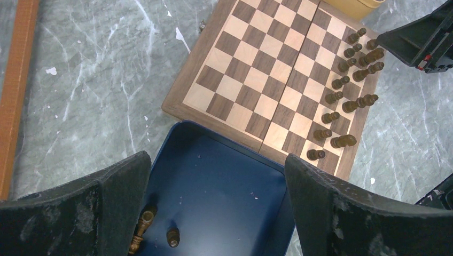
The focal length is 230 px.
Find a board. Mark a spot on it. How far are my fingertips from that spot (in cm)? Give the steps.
Where the fingertips would meet: at (216, 156), depth ≈ 14.9 cm
Board: at (252, 57), depth ≈ 33.9 cm
Ahead = object depth − fingertip depth = 33.9 − 14.9 = 19.0 cm
Right of the fingertips ≈ 4.5 cm
Down from the fingertips ≈ -12.4 cm
Total distance = √(ahead² + right² + down²) = √(19.0² + 4.5² + (-12.4)²) = 23.1 cm
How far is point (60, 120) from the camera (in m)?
0.29
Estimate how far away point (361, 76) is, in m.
0.36
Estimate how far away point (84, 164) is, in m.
0.29
